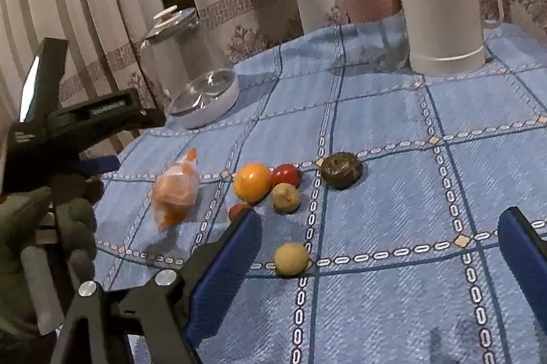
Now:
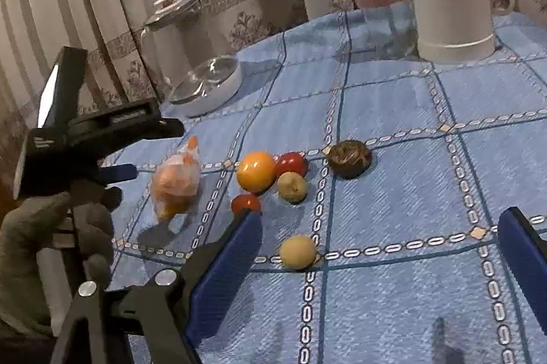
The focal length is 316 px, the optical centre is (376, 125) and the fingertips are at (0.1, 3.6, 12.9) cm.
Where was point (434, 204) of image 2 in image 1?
[421, 213]
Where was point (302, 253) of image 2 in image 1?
[295, 259]
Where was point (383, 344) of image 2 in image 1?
[369, 346]
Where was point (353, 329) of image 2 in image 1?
[342, 331]
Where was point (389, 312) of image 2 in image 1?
[376, 315]
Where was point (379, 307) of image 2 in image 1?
[366, 311]
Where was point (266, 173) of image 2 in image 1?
[262, 184]
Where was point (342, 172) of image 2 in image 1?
[334, 183]
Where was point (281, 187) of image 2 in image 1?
[276, 197]
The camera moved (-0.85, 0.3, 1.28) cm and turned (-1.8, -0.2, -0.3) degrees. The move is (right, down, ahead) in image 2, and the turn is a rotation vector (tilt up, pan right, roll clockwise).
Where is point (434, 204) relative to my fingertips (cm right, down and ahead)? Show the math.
Match in image 1: (421, 213)
Lens distortion: small
Corrected for the turn = (421, 213) rotated by (1.8, 0.2, 0.3) degrees = (421, 203)
Disparity in x = 421 - 434 = -13 px
Pixels from centre = 421 - 376 = 45 px
Depth = (focal length × move right - pixels from centre × move ahead) / disparity = (316 × (-0.85) - 45 × 1.28) / (-13) = (-268.6 - 57.6) / (-13) = -326.2 / (-13) = 25.1 cm
Right of the camera ≈ 4.8 cm
Down from the camera ≈ 6.5 cm
From the fingertips = (right, down, depth) - fingertips = (4.8, 6.5, 25.1) - (0.1, 3.6, 12.9) = (4.7, 2.9, 12.2) cm
Between the fingers? no
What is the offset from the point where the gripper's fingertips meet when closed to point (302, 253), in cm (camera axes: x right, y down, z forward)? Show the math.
Match in image 1: (295, 259)
Lens distortion: too large to triangulate
Depth by eye ≈ 21.3 cm
Right of the camera ≈ -5.4 cm
Down from the camera ≈ 9.3 cm
From the fingertips = (right, down, depth) - fingertips = (-5.4, 9.3, 21.3) - (0.1, 3.6, 12.9) = (-5.5, 5.7, 8.4) cm
Between the fingers? no
